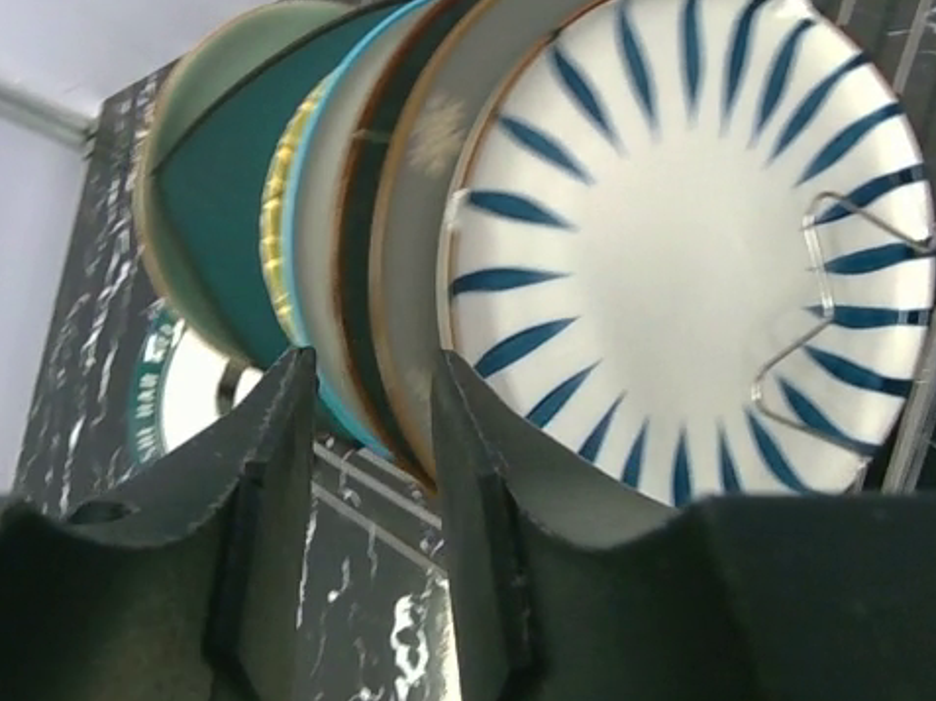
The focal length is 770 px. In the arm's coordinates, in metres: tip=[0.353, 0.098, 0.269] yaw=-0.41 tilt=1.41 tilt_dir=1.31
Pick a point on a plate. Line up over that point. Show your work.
Plate: pixel (628, 269)
Going straight down, the gripper lands at: (779, 519)
Error right in the image ≈ 0.004 m
Error up in the image ≈ 0.067 m
Image right, in the arm's axes = (cos(yaw), sin(yaw)) = (cos(-0.41), sin(-0.41)) = (0.917, -0.399)
Image up, in the arm's axes = (-sin(yaw), cos(yaw)) = (0.399, 0.917)
Move = error right × image right + error up × image up = 0.004 × (0.917, -0.399) + 0.067 × (0.399, 0.917) = (0.030, 0.060) m
Goal = tip + move = (0.353, 0.098) + (0.030, 0.060) = (0.383, 0.158) m
Length of the move = √(0.030² + 0.060²) = 0.067 m
Lined up already (within 0.02 m)? 0.067 ≥ 0.02, so no
